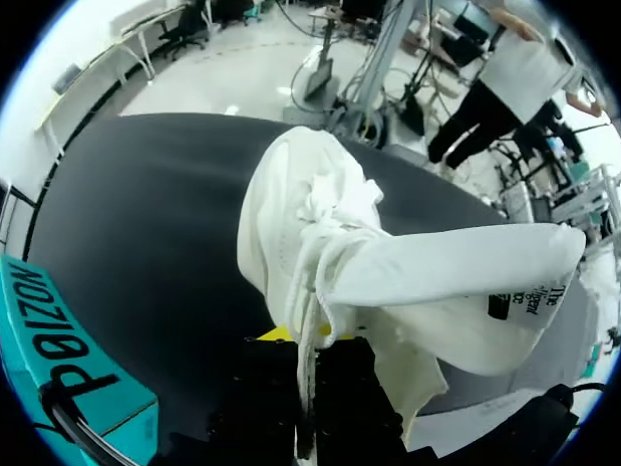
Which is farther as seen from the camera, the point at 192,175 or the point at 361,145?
the point at 361,145

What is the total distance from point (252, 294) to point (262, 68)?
2.12 metres

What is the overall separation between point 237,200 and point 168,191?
107 mm

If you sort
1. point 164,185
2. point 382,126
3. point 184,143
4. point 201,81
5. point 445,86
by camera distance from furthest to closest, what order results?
1. point 201,81
2. point 445,86
3. point 382,126
4. point 184,143
5. point 164,185

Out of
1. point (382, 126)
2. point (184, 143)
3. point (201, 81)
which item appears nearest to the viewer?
point (184, 143)

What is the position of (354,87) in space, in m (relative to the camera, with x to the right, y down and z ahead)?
(0.240, -0.787, 0.936)

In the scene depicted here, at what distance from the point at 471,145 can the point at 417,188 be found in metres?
1.31

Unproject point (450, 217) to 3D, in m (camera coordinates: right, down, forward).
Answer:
(0.214, -0.025, 0.272)

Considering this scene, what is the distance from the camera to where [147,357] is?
0.550 ft

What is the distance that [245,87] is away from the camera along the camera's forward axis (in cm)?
140.2

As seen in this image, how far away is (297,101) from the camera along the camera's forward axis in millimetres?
895

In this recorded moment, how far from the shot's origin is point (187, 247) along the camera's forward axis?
8.57 inches

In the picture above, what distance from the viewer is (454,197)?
0.942ft

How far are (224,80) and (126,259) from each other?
1.94 metres

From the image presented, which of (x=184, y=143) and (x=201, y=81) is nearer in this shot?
(x=184, y=143)

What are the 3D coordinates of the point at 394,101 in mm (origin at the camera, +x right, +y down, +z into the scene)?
(475, -741, 962)

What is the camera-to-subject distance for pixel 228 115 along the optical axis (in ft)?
0.96

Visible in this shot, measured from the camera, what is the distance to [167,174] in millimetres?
245

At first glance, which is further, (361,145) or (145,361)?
(361,145)

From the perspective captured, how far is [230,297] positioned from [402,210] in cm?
23.8

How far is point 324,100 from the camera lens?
0.92 meters

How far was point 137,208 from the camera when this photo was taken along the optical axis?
0.736 feet

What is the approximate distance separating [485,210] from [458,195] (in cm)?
7.4
